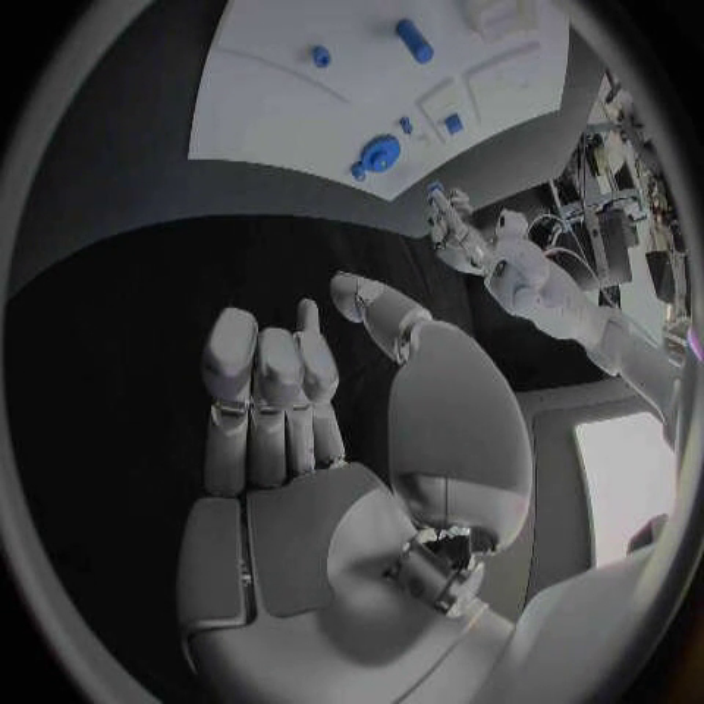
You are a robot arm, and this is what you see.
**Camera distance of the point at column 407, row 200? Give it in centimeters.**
42.6 centimeters

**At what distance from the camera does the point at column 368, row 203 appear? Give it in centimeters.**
39.8 centimeters

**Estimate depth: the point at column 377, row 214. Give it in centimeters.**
47.0 centimeters

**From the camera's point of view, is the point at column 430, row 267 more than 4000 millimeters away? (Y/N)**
N

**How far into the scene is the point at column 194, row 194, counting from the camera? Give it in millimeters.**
179 millimeters

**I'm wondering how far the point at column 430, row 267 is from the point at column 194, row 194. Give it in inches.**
70.2 inches

